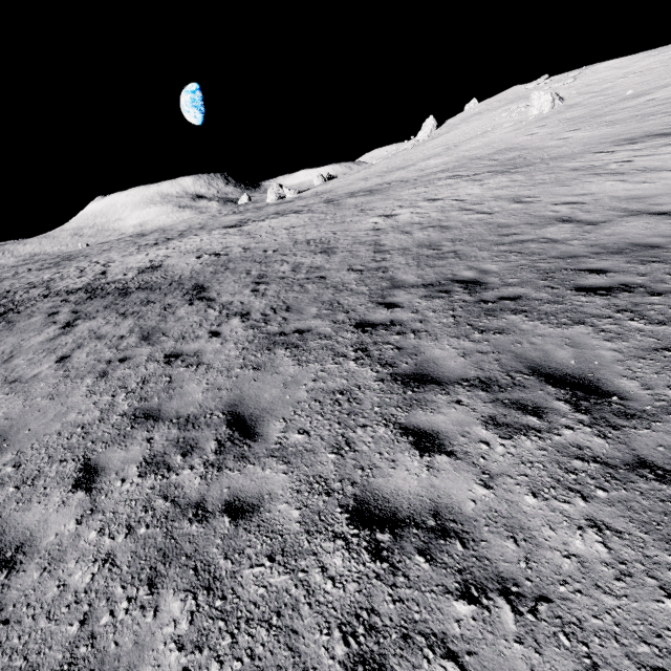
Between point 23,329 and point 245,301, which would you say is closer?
point 245,301

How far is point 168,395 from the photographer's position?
5625 mm

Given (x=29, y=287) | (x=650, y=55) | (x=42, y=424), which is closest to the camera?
(x=42, y=424)

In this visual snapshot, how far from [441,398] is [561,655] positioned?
247 cm

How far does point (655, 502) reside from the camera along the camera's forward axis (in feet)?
8.43

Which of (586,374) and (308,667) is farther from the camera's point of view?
(586,374)

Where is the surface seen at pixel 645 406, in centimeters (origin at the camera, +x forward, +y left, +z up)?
(343, -316, -72)

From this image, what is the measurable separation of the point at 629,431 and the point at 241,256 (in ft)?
54.8

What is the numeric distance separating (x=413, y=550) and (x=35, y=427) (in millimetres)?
6314

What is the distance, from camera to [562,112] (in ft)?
114

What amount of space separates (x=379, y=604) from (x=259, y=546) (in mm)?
1106

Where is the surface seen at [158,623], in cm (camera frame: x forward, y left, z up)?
(250, 131, -214)

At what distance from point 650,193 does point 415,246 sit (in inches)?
303

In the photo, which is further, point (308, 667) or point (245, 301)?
point (245, 301)

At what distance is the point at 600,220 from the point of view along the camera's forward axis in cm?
973

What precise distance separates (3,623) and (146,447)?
195cm

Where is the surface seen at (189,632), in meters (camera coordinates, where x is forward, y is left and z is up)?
(2.40, 1.05, -2.13)

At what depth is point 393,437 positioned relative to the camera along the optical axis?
3.73m

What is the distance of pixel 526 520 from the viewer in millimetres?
2641

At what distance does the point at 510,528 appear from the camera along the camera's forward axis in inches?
103

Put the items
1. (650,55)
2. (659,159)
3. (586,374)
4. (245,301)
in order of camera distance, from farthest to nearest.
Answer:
(650,55) > (659,159) > (245,301) > (586,374)

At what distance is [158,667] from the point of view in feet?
7.38

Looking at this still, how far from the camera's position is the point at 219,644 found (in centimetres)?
230
